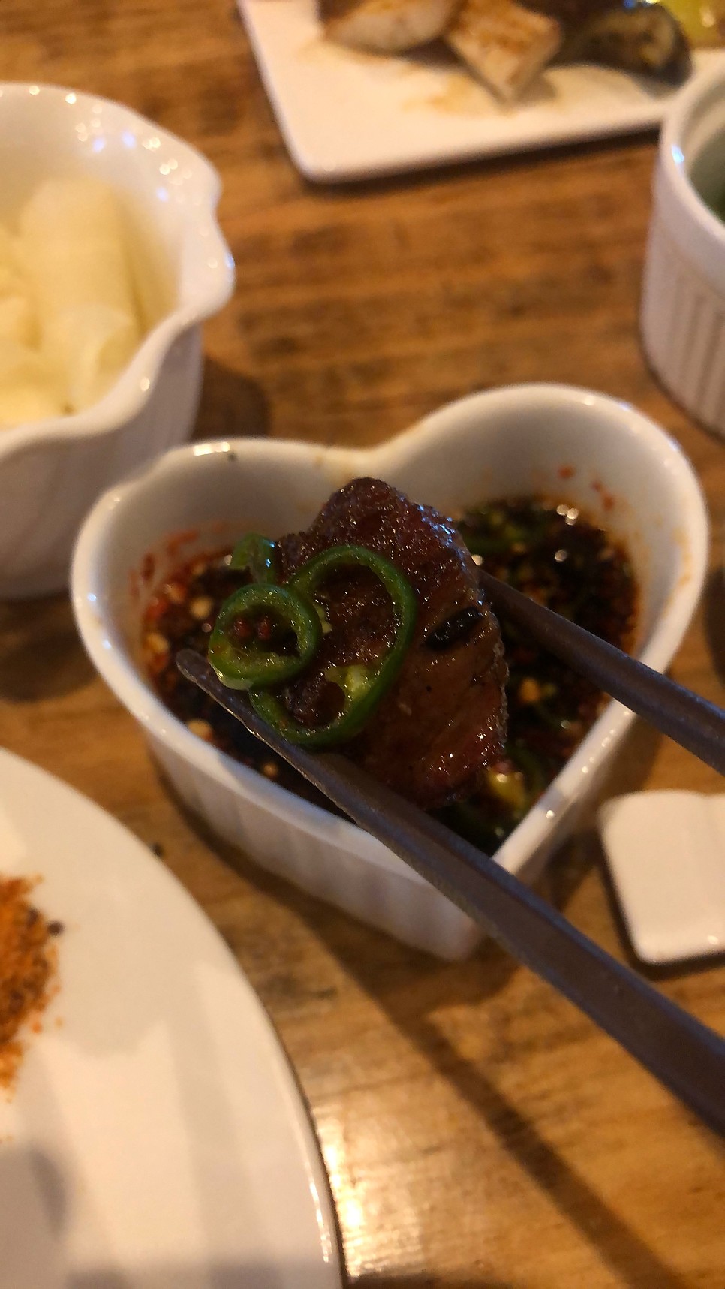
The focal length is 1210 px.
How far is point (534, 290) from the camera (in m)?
0.285
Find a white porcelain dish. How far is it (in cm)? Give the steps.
Pixel: (443, 478)
Edge pixels: (145, 731), (685, 463)
Apparent size = sqrt((685 - 145)^2 + (731 - 463)^2) = 603 px
True size: about 10.1 cm
Distance = focal length * true size / apparent size = 1210 * 10.1 / 603 = 20.3 cm
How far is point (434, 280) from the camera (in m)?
0.288
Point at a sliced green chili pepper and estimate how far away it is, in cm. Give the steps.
Pixel: (353, 676)
Edge pixels: (314, 745), (379, 557)
Apparent size = sqrt((379 - 314)^2 + (745 - 557)^2) = 199 px
True size: about 2.4 cm
Distance = focal length * true size / apparent size = 1210 * 2.4 / 199 = 14.6 cm
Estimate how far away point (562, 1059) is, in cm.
18.7
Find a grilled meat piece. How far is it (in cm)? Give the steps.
Pixel: (437, 659)
Edge pixels: (359, 481), (449, 801)
Apparent size = sqrt((449 - 359)^2 + (801 - 481)^2) = 332 px
True size: about 4.2 cm
Distance = focal length * true size / apparent size = 1210 * 4.2 / 332 = 15.3 cm
